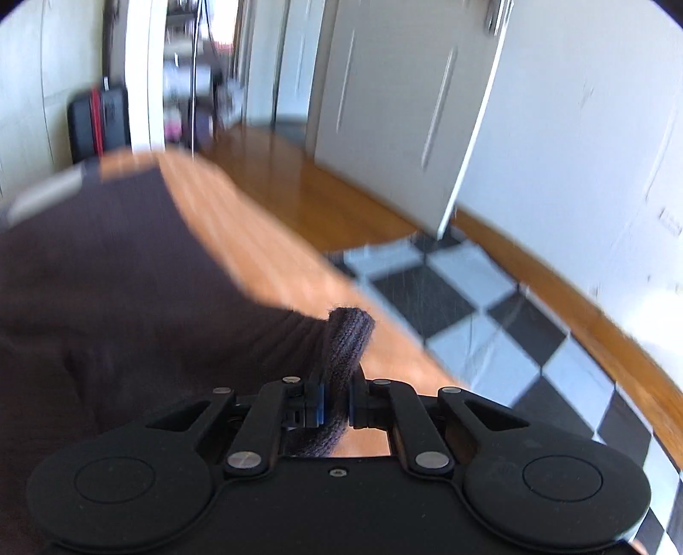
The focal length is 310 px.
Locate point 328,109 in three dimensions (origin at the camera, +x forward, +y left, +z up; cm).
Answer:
(150.3, 3.6, 101.3)

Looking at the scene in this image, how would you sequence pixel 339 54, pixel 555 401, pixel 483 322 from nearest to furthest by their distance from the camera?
pixel 555 401 → pixel 483 322 → pixel 339 54

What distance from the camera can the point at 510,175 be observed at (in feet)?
3.591

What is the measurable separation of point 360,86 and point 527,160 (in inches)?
33.60

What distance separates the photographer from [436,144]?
1198mm

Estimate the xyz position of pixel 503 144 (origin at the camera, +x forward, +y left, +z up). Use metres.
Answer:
(1.051, -0.678, 0.621)

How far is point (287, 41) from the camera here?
1.825m

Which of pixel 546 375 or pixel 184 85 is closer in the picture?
pixel 546 375

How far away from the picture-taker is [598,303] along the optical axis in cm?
100.6

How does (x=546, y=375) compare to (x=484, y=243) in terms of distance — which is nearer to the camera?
(x=546, y=375)

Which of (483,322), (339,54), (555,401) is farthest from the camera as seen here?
(339,54)

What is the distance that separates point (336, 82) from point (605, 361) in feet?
6.022

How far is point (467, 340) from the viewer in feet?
3.201

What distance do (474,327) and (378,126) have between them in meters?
1.011

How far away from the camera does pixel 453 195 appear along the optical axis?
4.115ft

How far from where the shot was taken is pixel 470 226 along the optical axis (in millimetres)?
1336

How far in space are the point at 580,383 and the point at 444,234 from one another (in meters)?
0.903

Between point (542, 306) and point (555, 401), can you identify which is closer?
point (555, 401)

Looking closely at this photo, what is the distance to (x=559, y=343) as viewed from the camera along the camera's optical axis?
40.59 inches

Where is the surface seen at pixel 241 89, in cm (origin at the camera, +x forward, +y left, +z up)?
(193.7, 69.6, 156.1)

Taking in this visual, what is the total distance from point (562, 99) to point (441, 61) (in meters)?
0.515

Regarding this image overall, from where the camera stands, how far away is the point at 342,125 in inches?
58.95

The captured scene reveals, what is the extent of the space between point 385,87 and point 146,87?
1.024 metres
